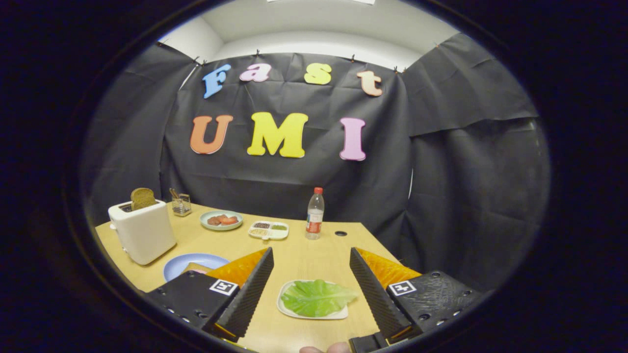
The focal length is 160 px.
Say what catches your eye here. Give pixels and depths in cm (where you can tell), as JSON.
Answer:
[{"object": "greens", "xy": [316, 297]}, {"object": "blue plate", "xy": [191, 262]}, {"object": "green-rimmed dish", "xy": [221, 220], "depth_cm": 59.0}, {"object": "white divided tray", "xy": [269, 230], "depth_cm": 58.9}, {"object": "small glass holder", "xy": [181, 204]}, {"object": "white toaster", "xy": [142, 230]}]

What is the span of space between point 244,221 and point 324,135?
719 millimetres

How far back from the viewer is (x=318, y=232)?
0.591 m

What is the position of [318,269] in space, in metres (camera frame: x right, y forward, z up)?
(-0.001, 0.379, -0.293)

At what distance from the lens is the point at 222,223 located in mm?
566

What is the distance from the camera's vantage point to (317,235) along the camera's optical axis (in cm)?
59.1

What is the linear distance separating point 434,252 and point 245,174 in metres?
1.212

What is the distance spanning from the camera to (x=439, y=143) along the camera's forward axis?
2.155 ft

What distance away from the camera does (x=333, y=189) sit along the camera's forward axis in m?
0.958

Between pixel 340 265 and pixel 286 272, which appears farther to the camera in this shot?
pixel 340 265

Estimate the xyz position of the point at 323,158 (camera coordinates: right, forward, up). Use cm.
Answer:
(2.7, 93.6, 14.2)

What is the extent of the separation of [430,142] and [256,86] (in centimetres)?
120.5

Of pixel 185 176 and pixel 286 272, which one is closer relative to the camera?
pixel 286 272

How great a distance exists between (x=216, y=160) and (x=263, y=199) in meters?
0.429

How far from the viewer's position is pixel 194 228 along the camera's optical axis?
0.475 m

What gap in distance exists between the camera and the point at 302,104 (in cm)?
91.1

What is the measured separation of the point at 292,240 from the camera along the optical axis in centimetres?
55.3

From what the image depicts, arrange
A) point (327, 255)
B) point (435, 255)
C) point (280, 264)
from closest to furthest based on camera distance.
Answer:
point (280, 264) → point (327, 255) → point (435, 255)
